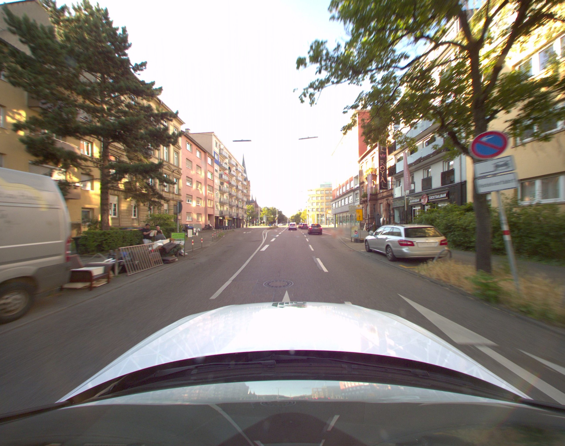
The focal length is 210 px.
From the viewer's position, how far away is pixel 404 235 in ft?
26.0

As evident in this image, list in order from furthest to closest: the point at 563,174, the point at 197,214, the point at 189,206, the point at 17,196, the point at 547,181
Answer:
the point at 197,214 > the point at 189,206 > the point at 547,181 > the point at 563,174 > the point at 17,196

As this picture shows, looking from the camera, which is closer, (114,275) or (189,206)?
(114,275)

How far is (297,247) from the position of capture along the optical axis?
44.6 ft

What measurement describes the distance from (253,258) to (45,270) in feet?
20.4

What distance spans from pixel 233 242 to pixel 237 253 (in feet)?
22.6

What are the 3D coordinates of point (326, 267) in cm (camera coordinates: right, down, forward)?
(139, 157, 730)

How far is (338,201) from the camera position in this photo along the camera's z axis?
187 ft

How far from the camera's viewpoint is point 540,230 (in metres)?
7.23

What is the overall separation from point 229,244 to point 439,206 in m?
14.7

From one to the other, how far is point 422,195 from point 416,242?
16528 mm

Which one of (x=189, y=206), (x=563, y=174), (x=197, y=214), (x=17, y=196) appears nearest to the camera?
(x=17, y=196)

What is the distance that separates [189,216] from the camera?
35139mm

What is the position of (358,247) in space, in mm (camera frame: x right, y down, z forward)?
(4633, 1658, 13563)

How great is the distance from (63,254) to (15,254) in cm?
82

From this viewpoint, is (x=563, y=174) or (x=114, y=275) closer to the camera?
(x=114, y=275)

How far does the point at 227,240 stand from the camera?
20336 mm

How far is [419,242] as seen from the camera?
25.1 ft

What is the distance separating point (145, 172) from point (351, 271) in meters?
12.3

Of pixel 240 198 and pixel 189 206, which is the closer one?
pixel 189 206

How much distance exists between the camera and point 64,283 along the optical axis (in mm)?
4602

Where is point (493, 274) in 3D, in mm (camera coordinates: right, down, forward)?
(5119, 1279, 5222)

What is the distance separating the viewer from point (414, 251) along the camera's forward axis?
7613 mm
